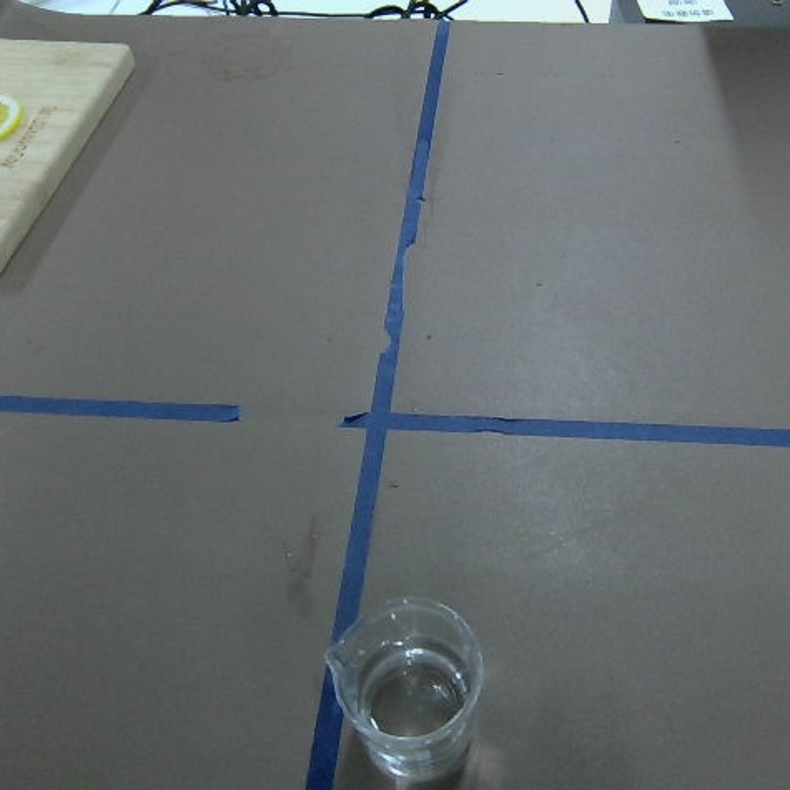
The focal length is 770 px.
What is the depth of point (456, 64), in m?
0.588
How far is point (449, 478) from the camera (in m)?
0.369
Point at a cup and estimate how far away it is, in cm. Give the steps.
Pixel: (408, 661)
Opposite edges: (374, 614), (460, 764)
Apparent span = √((460 - 374)² + (764 - 614)²) = 173 px
Physical span ≈ 6.7 cm
Depth = focal length · physical span / apparent span = 770 · 6.7 / 173 = 29.8 cm
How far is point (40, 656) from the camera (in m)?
0.319
